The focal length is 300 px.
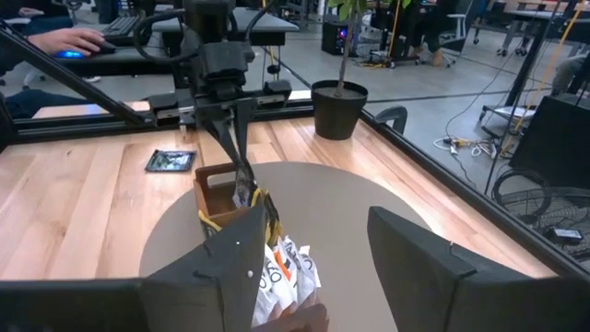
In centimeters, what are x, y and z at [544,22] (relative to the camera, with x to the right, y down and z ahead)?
(205.6, -118.5, 242.9)

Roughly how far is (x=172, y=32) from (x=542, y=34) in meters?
2.979

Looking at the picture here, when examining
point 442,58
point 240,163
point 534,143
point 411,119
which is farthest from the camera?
point 442,58

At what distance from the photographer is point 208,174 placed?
0.407 metres

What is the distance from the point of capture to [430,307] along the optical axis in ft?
0.227

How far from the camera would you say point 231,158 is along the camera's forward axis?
38.2cm

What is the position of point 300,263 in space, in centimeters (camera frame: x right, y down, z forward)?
(0.7, 8.3, 26.2)

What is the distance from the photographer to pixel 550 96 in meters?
1.891

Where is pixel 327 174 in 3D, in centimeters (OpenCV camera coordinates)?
(6.2, 1.2, 52.8)

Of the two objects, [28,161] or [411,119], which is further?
[411,119]

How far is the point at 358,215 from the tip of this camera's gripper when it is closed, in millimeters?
349

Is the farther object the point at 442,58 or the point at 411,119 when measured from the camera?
the point at 442,58

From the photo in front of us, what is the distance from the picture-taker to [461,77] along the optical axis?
4166 mm

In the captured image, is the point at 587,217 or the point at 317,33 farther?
the point at 317,33

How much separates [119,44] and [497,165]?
8.055 ft

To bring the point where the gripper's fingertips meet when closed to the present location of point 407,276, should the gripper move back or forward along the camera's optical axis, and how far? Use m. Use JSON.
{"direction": "back", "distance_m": 0.030}

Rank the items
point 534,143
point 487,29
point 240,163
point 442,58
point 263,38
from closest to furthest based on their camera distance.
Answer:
point 240,163
point 263,38
point 534,143
point 442,58
point 487,29

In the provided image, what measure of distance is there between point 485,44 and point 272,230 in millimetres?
6621

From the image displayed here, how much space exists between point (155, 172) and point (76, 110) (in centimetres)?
33.3

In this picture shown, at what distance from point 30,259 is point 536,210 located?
142.6 cm

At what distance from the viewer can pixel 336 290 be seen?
336 mm

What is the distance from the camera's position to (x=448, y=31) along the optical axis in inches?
181.52

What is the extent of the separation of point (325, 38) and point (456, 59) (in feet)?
7.383

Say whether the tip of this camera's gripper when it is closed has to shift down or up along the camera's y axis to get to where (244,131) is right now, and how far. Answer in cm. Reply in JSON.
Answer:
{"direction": "up", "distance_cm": 6.6}

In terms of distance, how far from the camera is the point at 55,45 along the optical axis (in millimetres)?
802

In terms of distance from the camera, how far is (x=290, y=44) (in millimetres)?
5040

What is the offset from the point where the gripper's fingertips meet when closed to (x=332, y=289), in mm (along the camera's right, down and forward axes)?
(34, 118, 228)
